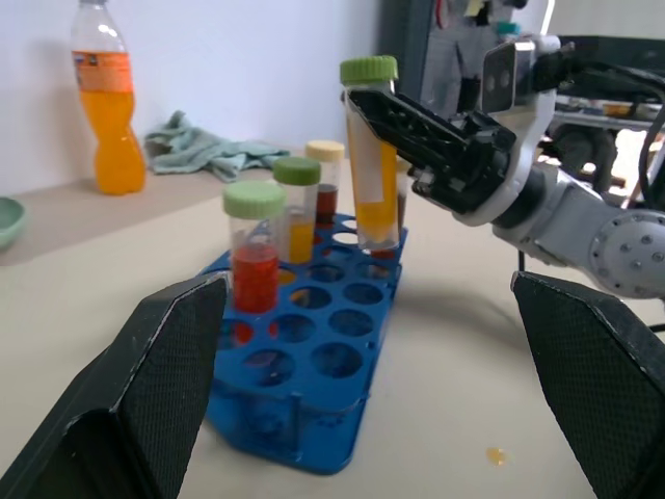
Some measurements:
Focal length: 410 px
(1) Could you tell me the width of the green cap at (253, 200) in centimetres?
Solution: 3.3
(2) If I'm looking through this camera, how far away is the green cap at (253, 200) in centimetres?
Solution: 21.6
